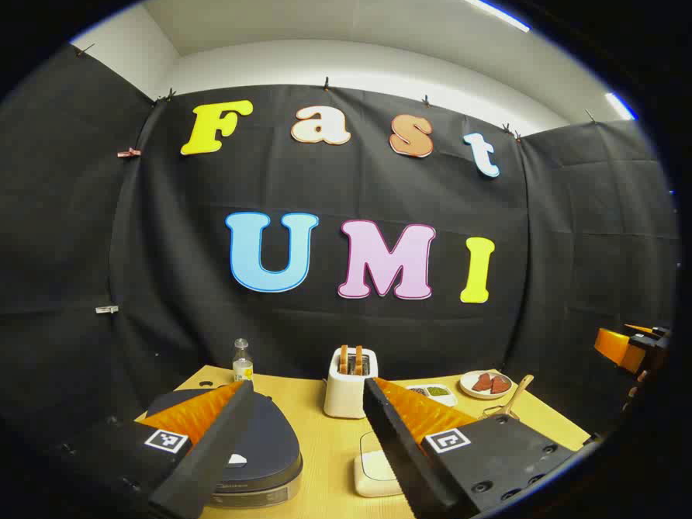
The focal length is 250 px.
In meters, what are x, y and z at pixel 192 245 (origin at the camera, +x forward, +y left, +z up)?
(0.763, 0.548, 0.062)

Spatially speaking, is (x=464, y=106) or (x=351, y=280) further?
(x=464, y=106)

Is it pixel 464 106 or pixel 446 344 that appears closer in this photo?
pixel 446 344

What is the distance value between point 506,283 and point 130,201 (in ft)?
5.17

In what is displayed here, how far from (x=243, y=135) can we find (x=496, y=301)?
1.23m

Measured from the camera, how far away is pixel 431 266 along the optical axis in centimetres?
79.9

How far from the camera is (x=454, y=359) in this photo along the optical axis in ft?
2.54

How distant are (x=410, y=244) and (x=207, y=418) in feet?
2.56

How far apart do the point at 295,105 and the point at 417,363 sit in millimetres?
1232

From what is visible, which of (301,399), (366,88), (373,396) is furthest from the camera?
(366,88)

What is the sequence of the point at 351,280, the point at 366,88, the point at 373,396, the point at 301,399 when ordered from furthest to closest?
the point at 366,88
the point at 351,280
the point at 301,399
the point at 373,396

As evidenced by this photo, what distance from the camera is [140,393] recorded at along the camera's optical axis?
602 mm

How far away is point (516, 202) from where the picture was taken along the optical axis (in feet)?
2.95

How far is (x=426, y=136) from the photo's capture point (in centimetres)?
87.7

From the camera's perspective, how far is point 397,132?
858 mm

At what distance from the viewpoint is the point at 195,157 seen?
0.78 m

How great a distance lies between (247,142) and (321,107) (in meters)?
0.36

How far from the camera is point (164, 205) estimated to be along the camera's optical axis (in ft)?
2.44

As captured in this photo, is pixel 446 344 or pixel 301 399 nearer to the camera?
pixel 301 399

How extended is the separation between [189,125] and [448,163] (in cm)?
111.7

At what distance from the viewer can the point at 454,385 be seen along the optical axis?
67.1cm

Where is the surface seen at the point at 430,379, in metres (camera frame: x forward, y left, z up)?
(0.741, -0.311, -0.470)

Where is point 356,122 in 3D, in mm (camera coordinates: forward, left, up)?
(846, -60, 619)
